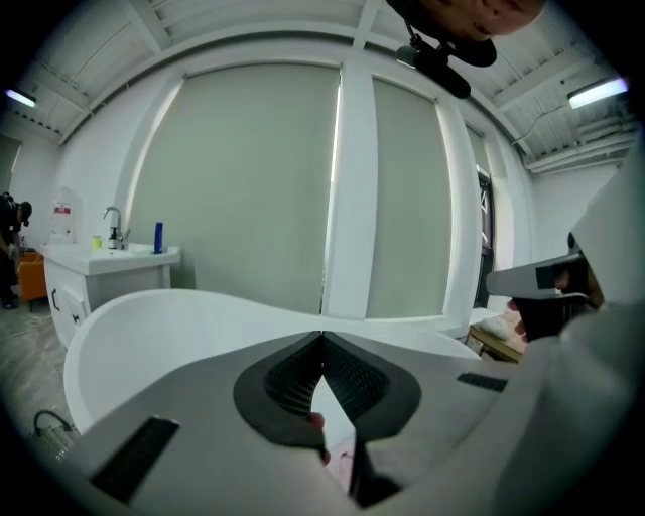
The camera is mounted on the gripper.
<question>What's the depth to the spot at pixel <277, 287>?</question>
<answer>Approximately 853 millimetres.</answer>
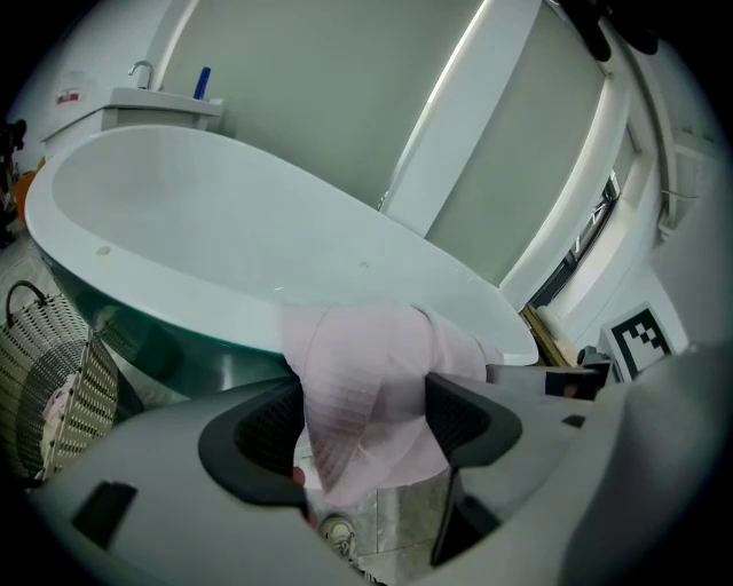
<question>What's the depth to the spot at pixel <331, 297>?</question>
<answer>Approximately 736 millimetres.</answer>
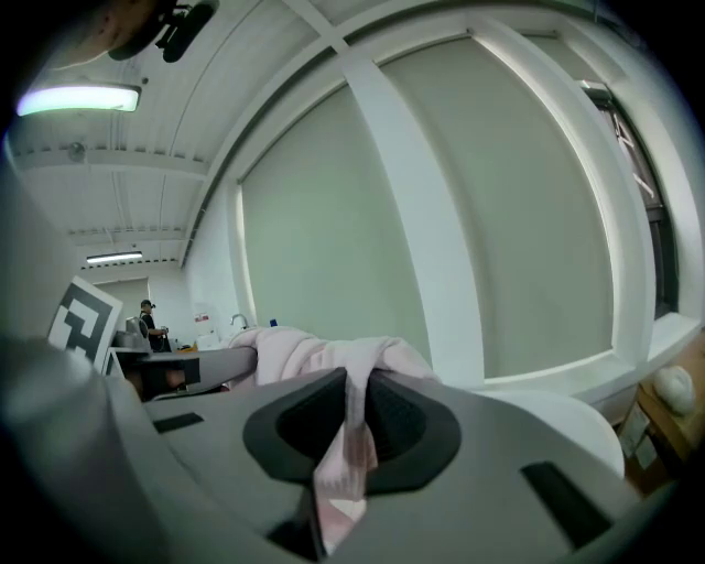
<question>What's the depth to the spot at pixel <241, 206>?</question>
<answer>Approximately 1558 millimetres.</answer>
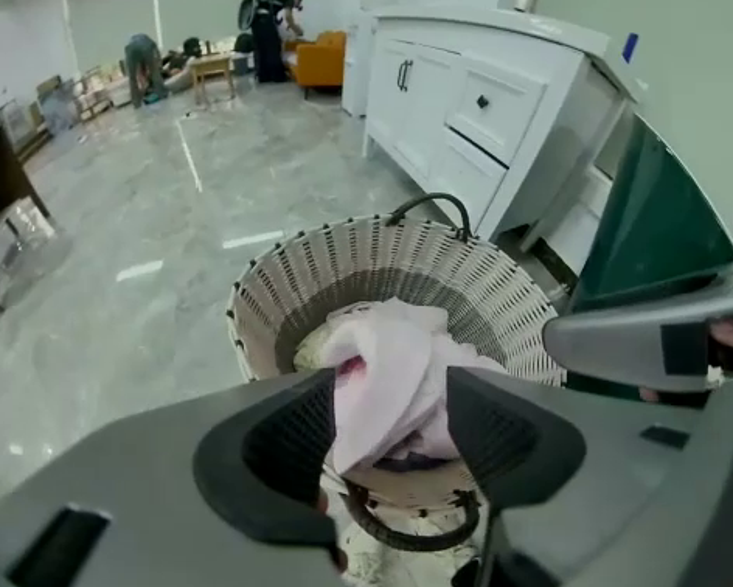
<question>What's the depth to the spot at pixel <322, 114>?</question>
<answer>Approximately 1611 millimetres.</answer>
